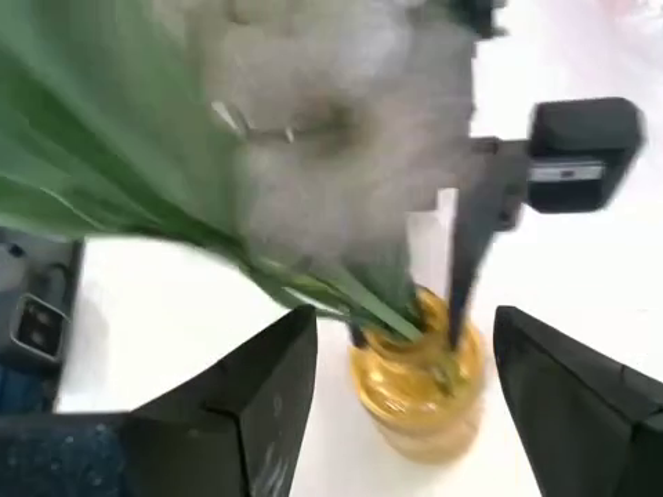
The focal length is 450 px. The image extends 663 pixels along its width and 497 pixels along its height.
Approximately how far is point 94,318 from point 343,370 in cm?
22.6

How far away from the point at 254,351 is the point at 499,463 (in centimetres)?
23.0

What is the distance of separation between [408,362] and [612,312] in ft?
0.61

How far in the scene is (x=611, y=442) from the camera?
60mm

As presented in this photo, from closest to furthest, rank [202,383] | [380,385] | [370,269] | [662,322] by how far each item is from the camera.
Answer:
1. [202,383]
2. [370,269]
3. [380,385]
4. [662,322]

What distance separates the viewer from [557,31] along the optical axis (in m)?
0.47

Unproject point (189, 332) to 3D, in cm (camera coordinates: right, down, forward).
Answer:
(-11.0, 6.6, 35.9)

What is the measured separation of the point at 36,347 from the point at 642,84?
0.56 metres

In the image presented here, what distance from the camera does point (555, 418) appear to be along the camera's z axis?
7.4cm

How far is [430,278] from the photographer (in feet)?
1.09

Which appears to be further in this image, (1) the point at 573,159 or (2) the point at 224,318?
(2) the point at 224,318

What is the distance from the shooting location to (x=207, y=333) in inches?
13.95

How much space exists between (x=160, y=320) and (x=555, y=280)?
0.31 metres

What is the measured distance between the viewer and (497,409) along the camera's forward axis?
267 mm

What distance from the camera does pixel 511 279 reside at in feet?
1.03

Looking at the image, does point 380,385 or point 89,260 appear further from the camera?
point 89,260

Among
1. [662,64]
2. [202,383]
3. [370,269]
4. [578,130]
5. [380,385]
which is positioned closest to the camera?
[202,383]

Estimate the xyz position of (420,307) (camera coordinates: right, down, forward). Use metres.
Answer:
(0.035, 0.023, 0.173)

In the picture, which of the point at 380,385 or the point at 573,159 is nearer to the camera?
the point at 573,159

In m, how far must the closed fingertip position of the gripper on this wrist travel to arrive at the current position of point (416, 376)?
0.09

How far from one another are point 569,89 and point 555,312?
24.9cm

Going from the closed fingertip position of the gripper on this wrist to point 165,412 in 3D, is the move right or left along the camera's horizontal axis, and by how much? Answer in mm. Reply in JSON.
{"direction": "left", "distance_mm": 41}

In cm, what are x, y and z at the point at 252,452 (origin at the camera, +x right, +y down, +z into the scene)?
(-1.1, 2.8, 6.3)

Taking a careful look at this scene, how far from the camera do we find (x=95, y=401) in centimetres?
34.3

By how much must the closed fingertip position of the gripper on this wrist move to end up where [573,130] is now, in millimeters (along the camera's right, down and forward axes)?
(74, -64, 56)

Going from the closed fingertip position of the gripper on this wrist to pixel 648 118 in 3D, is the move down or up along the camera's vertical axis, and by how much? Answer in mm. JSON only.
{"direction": "up", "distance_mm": 135}

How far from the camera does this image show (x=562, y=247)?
32.0cm
